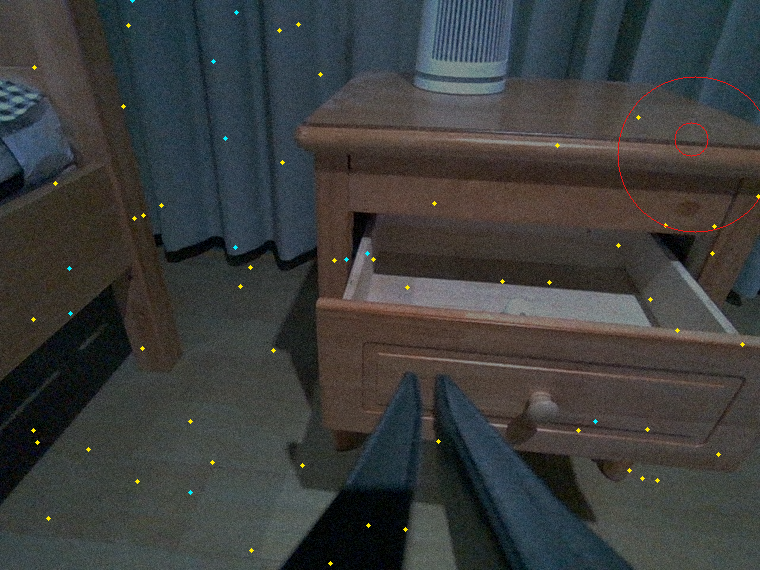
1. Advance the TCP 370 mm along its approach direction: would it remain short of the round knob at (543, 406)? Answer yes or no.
No.
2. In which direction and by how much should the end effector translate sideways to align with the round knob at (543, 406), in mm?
123 mm to the right, approximately.
